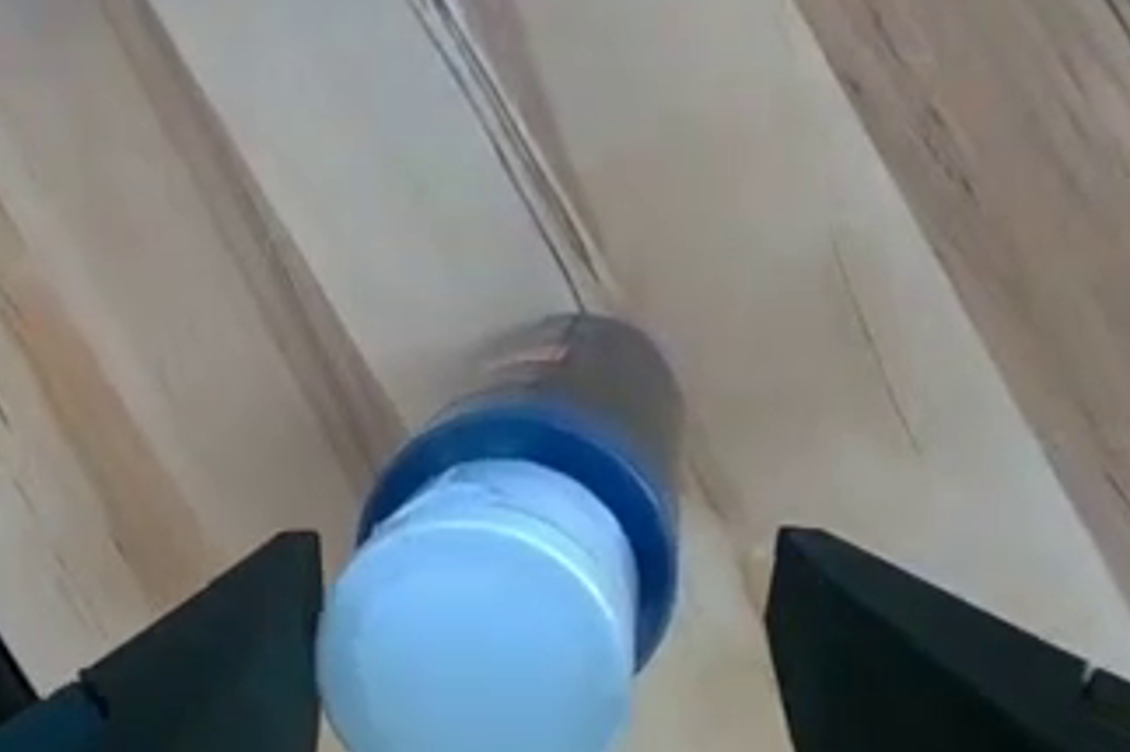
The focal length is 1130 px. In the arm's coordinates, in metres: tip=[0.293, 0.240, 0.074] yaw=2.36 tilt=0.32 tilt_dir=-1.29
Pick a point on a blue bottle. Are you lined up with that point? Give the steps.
Blue bottle: at (491, 568)
Spot straight below the gripper: (560, 571)
Offset right in the picture ≈ -0.004 m
Offset up in the picture ≈ 0.006 m
Picture right, in the arm's axes = (cos(yaw), sin(yaw)) = (cos(2.36), sin(2.36)) = (-0.710, 0.704)
Picture up, in the arm's axes = (-sin(yaw), cos(yaw)) = (-0.704, -0.710)
Move = offset right * picture right + offset up * picture up = -0.004 * (-0.710, 0.704) + 0.006 * (-0.704, -0.710) = (-0.001, -0.007) m
New position = tip + move = (0.293, 0.240) + (-0.001, -0.007) = (0.292, 0.233) m
Length of the move = sqrt((-0.001)^2 + (-0.007)^2) = 0.007 m
Lined up (within 0.02 m)? 0.007 < 0.02, so yes
